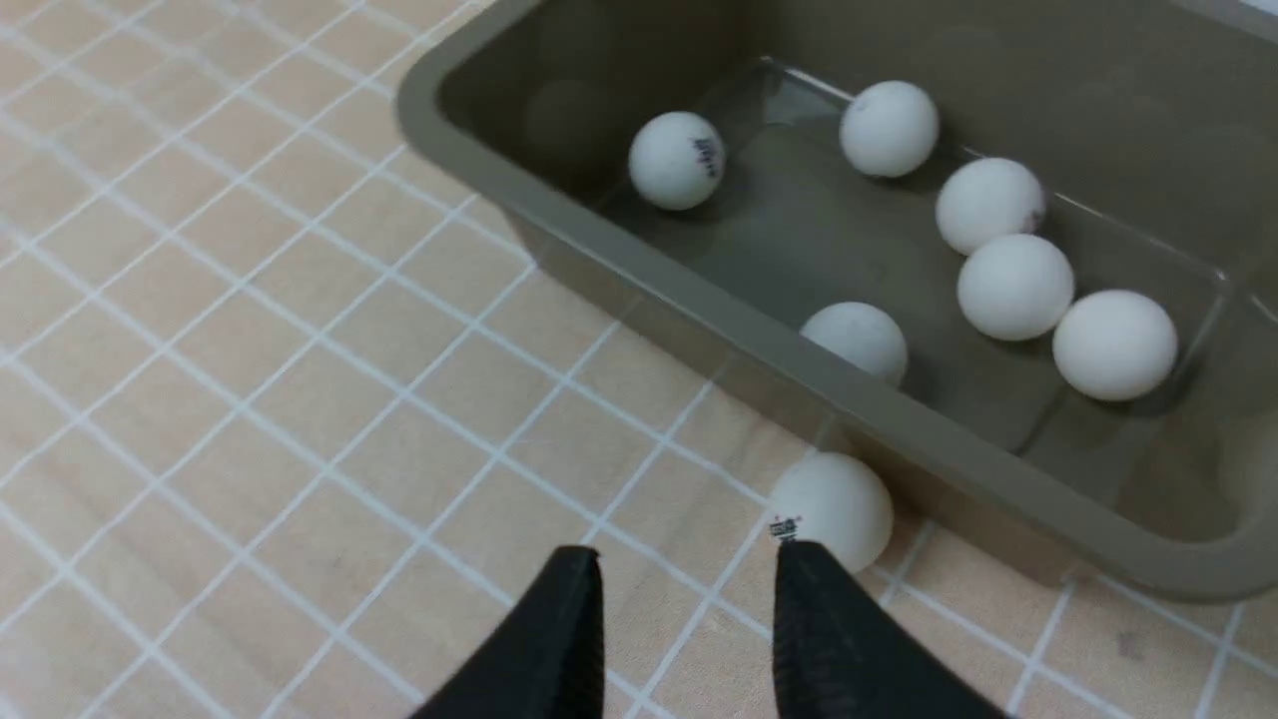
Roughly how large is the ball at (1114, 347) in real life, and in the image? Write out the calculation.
True span ≈ 3.9 cm
Opposite edges: (1114, 290), (1114, 400)
Span in pixels = 400 - 290 = 110 px
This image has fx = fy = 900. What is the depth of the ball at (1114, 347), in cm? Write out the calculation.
Distance from the camera = focal length × true span / span in pixels = 900 × 3.9 / 110 = 31.9 cm
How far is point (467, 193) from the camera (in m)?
0.411
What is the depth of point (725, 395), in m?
0.349
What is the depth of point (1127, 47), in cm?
34.3
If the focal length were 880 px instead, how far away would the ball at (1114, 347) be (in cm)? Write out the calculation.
Distance from the camera = focal length × true span / span in pixels = 880 × 3.9 / 110 = 31.2 cm
